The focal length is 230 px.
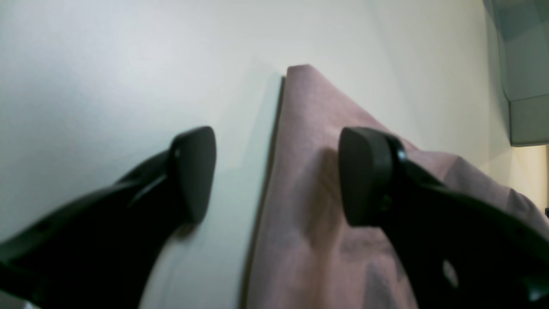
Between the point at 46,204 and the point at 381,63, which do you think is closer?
the point at 46,204

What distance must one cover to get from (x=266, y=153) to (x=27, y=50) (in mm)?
97

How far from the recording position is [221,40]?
0.380 feet

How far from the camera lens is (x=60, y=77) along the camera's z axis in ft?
0.26

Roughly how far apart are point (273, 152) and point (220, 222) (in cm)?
4.5

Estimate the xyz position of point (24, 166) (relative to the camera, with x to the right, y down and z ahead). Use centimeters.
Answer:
(-7.9, 0.3, 7.1)

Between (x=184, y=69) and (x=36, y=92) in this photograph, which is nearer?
(x=36, y=92)

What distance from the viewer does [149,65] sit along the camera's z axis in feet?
0.31

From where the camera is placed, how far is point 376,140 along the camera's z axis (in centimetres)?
7.6

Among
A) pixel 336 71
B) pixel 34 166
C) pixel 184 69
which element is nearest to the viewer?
pixel 34 166

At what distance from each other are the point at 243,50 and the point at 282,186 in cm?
7.4

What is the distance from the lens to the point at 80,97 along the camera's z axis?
8.0 centimetres

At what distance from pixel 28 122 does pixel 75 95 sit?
0.02 meters

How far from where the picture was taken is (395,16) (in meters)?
0.21

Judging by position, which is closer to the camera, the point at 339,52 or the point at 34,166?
the point at 34,166

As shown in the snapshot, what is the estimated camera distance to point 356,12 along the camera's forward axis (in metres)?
0.18

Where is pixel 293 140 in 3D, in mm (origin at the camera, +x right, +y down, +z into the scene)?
(8, -9, 125)

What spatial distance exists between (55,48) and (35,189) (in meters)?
0.05

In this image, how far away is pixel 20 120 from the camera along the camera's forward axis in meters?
0.07

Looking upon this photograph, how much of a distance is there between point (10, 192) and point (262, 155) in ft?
0.30

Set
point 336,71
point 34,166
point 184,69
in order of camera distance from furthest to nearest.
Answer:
point 336,71 > point 184,69 > point 34,166

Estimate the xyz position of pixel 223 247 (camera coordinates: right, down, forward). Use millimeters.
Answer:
(-26, 42, 108)

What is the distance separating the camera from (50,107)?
0.08 metres
